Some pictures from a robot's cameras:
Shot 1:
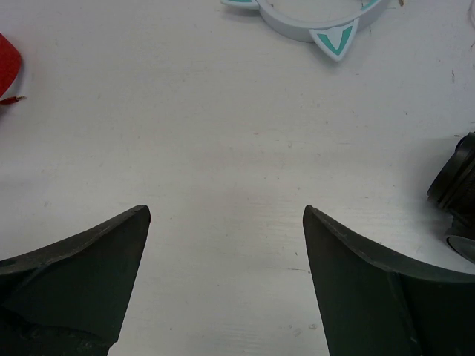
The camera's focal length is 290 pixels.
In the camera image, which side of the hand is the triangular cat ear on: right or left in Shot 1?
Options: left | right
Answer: right
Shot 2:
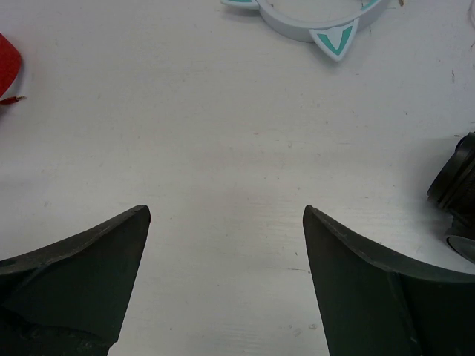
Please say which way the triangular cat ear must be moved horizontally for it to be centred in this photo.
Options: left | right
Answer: left
